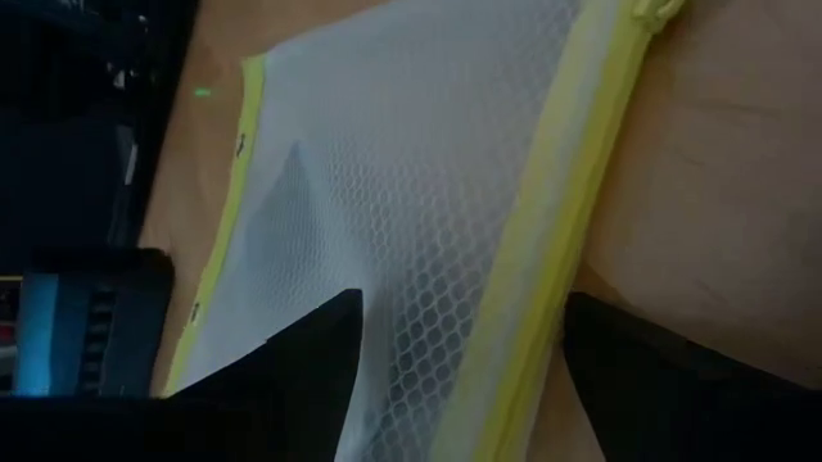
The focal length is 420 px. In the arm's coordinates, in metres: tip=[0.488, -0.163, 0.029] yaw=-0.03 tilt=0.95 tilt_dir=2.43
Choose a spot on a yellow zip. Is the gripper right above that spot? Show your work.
Yellow zip: at (546, 244)
Going straight down, the gripper lands at: (465, 307)
Error right in the picture ≈ 0.025 m
Error up in the picture ≈ 0.015 m
Picture right, in the arm's axes = (cos(yaw), sin(yaw)) = (cos(-0.03), sin(-0.03)) = (1.000, -0.030)
Picture up, in the arm's axes = (-sin(yaw), cos(yaw)) = (0.030, 1.000)
Move = error right × picture right + error up × picture up = 0.025 × (1.000, -0.030) + 0.015 × (0.030, 1.000) = (0.025, 0.014) m
New position = tip + move = (0.488, -0.163) + (0.025, 0.014) = (0.513, -0.149) m
Length of the move = √(0.025² + 0.014²) = 0.029 m
Lined up (within 0.02 m)? 0.029 ≥ 0.02, so no
